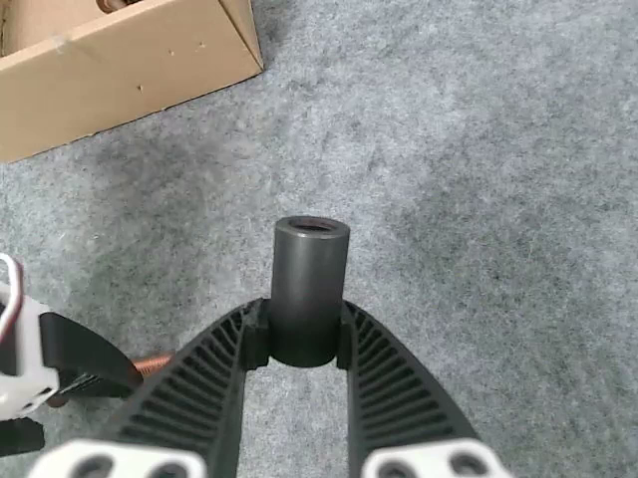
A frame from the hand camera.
<question>Depth to the spot at pixel (467, 149), please. Report lengths in cm. A rough figure will do. Number only.</question>
<answer>23</answer>
<question>What's the camera's distance to the spot at pixel (434, 208)? Report lengths in cm. A rough figure will do. Number only.</question>
<answer>22</answer>
<question>Looking at this photo, what's the depth of the spot at pixel (126, 272)? Report lengths in cm. A rough figure will do. Number only.</question>
<answer>25</answer>
<question>The spot at pixel (574, 285) closer than the spot at pixel (282, 100)?</question>
<answer>Yes</answer>
